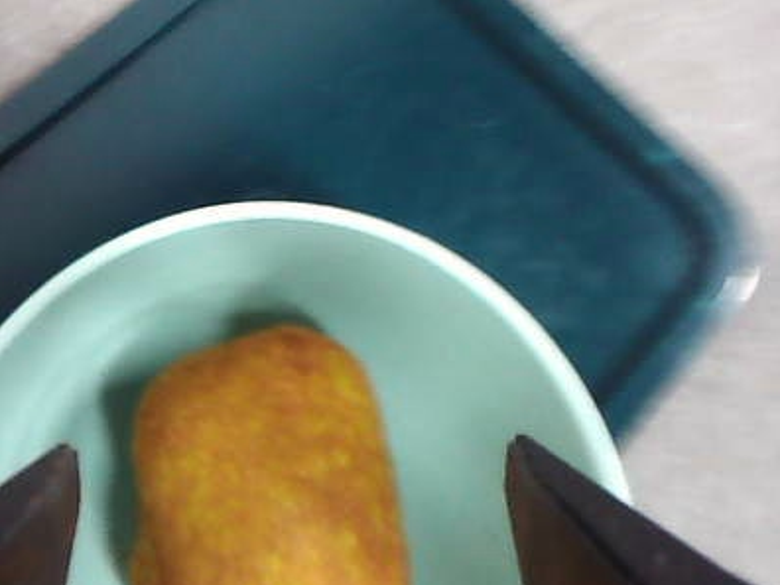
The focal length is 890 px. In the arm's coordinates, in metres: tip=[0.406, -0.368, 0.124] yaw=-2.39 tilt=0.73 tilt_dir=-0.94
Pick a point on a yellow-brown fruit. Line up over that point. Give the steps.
Yellow-brown fruit: at (272, 517)
Spot straight below the gripper: (278, 497)
Gap right in the image ≈ -0.001 m
Gap up in the image ≈ -0.004 m
Image right, in the arm's axes = (cos(yaw), sin(yaw)) = (cos(-2.39), sin(-2.39)) = (-0.731, -0.683)
Image up, in the arm's axes = (-sin(yaw), cos(yaw)) = (0.683, -0.731)
Move = gap right * image right + gap up * image up = -0.001 * (-0.731, -0.683) + (-0.004) * (0.683, -0.731) = (-0.002, 0.004) m
New position = tip + move = (0.406, -0.368) + (-0.002, 0.004) = (0.404, -0.364) m
Length of the move = sqrt((-0.002)^2 + 0.004^2) = 0.004 m
Lined up already (within 0.02 m)? 0.004 < 0.02, so yes
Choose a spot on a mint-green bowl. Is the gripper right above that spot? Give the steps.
Mint-green bowl: at (479, 349)
Spot straight below the gripper: (278, 497)
Gap right in the image ≈ 0.041 m
Gap up in the image ≈ 0.029 m
Image right, in the arm's axes = (cos(yaw), sin(yaw)) = (cos(-2.39), sin(-2.39)) = (-0.731, -0.683)
Image up, in the arm's axes = (-sin(yaw), cos(yaw)) = (0.683, -0.731)
Move = gap right * image right + gap up * image up = 0.041 * (-0.731, -0.683) + 0.029 * (0.683, -0.731) = (-0.010, -0.049) m
New position = tip + move = (0.406, -0.368) + (-0.010, -0.049) = (0.396, -0.417) m
Length of the move = sqrt((-0.010)^2 + (-0.049)^2) = 0.050 m
Lined up (within 0.02 m)? 0.050 >= 0.02, so no
